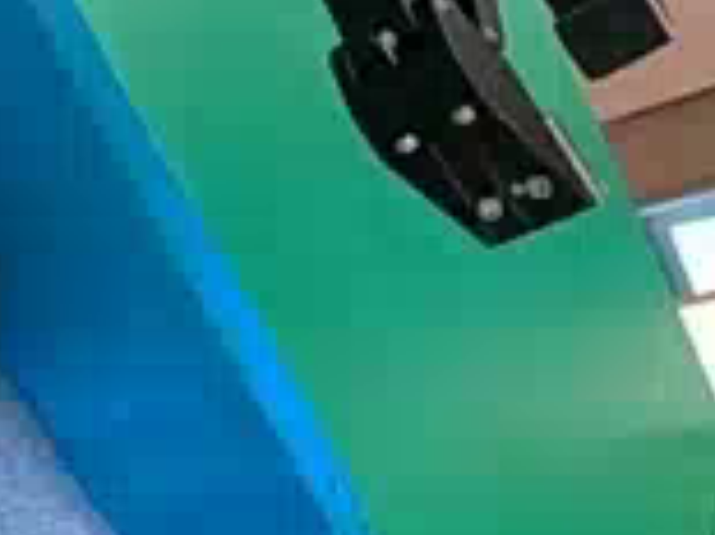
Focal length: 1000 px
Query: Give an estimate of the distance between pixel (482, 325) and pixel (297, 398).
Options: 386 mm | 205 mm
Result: 386 mm
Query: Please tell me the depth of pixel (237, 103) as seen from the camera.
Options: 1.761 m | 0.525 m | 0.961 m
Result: 0.525 m
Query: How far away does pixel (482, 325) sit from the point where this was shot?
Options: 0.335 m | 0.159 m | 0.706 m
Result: 0.706 m
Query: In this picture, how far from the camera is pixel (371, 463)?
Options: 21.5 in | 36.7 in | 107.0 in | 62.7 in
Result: 21.5 in
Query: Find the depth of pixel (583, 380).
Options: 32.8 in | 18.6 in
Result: 32.8 in
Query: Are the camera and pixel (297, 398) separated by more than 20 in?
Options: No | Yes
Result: No
